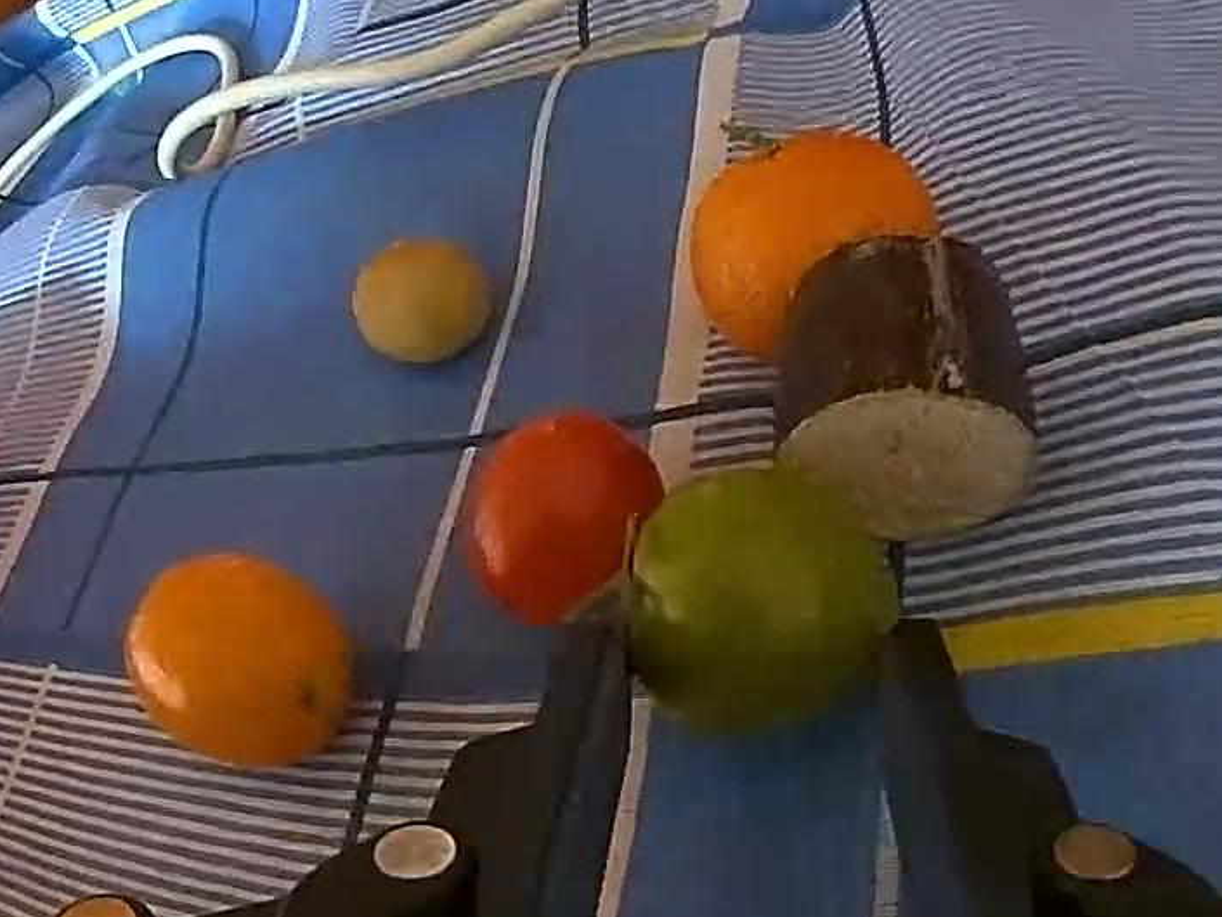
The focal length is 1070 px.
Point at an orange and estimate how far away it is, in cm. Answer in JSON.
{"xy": [238, 659], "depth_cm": 14.0}
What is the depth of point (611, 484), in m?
0.147
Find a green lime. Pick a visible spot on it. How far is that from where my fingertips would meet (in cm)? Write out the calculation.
Where the fingertips would meet: pixel (758, 657), depth ≈ 12.9 cm
Green lime: pixel (758, 581), depth ≈ 11.7 cm
Forward = object depth - fingertip depth = 11.7 - 12.9 = -1.2 cm
Right of the fingertips ≈ 0.0 cm
Down from the fingertips ≈ -1.2 cm
Straight-line distance = √(forward² + right² + down²) = √((-1.2)² + 0.0² + (-1.2)²) = 1.7 cm
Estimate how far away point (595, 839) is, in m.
0.092
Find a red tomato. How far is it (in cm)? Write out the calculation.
Position in the image: (557, 503)
Edge pixels: (476, 573), (636, 446)
Span in pixels = √((636 - 476)² + (573 - 446)²) = 204 px
Actual span ≈ 3.0 cm
Depth = focal length · actual span / span in pixels = 1070 · 3.0 / 204 = 15.7 cm
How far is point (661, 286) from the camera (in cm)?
19.7
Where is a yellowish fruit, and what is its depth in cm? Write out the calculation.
Position in the image: (422, 300)
Edge pixels: (422, 240), (422, 364)
Span in pixels = 364 - 240 = 124 px
Actual span ≈ 2.4 cm
Depth = focal length · actual span / span in pixels = 1070 · 2.4 / 124 = 20.7 cm
